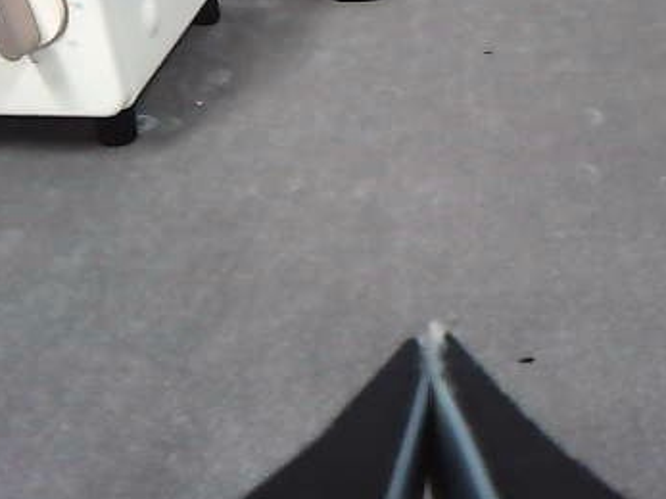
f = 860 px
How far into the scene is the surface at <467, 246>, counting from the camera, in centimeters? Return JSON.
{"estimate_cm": 34.0}

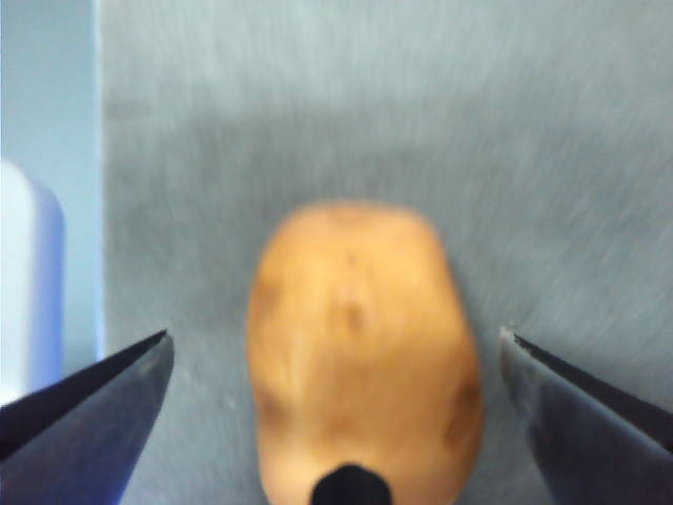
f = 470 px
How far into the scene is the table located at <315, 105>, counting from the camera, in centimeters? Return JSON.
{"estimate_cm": 19.1}

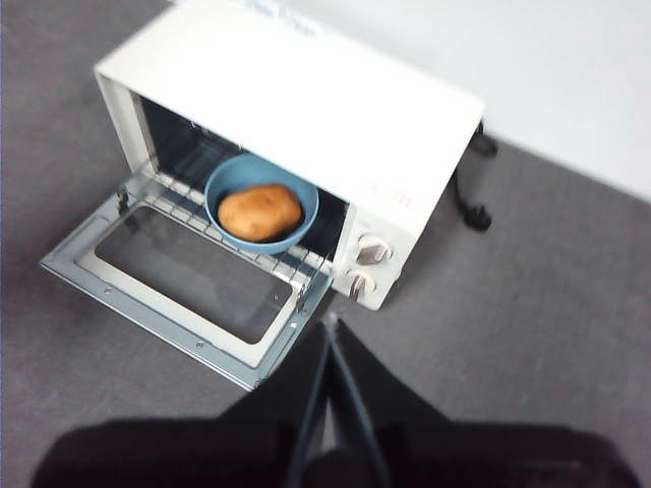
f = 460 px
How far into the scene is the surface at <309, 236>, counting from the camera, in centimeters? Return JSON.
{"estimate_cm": 54.8}

